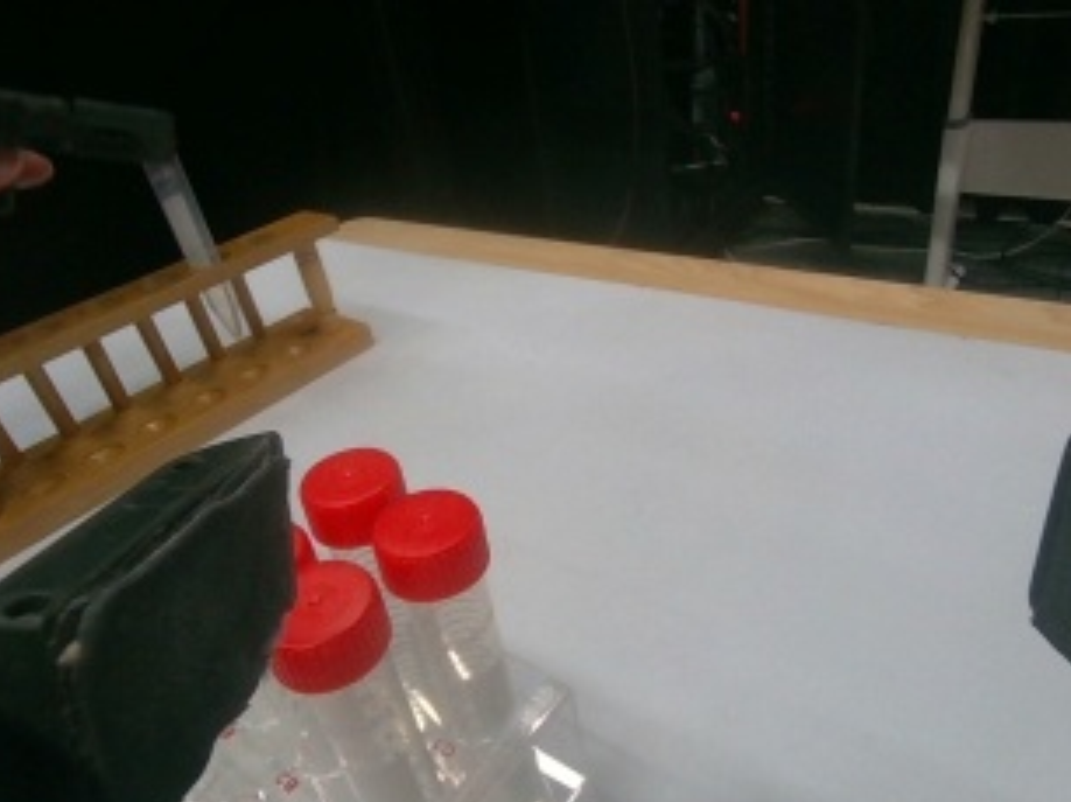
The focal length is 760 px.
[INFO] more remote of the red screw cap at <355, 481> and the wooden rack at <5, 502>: wooden rack
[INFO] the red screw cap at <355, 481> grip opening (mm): 22
